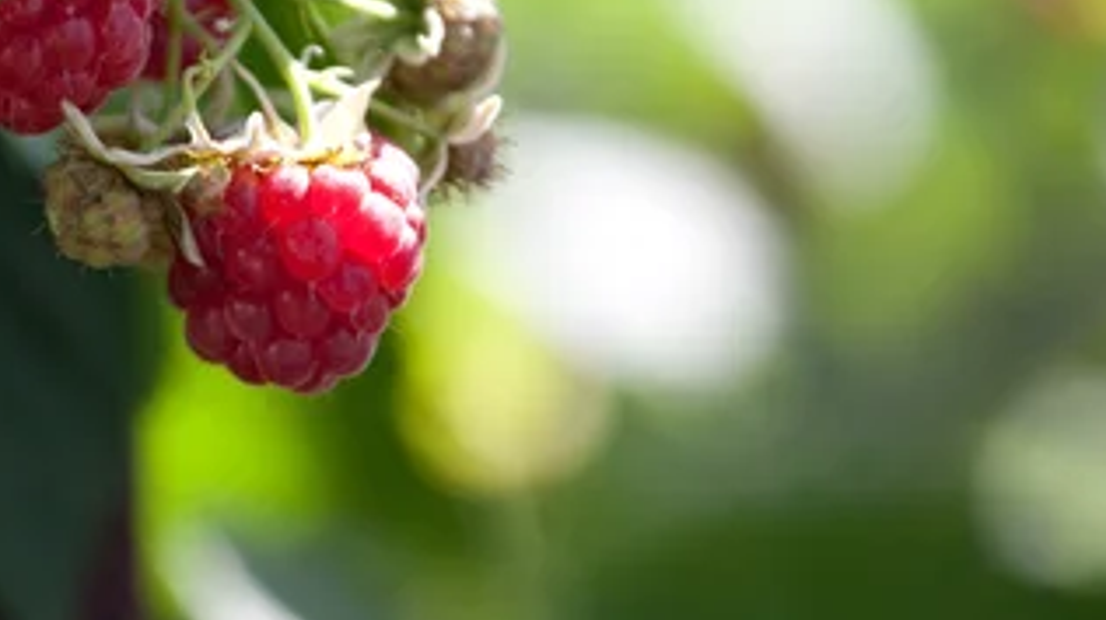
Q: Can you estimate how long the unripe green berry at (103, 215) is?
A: 0.01 m.
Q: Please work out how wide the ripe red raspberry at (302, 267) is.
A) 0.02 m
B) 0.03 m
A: A
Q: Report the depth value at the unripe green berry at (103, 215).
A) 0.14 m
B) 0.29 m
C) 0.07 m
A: B
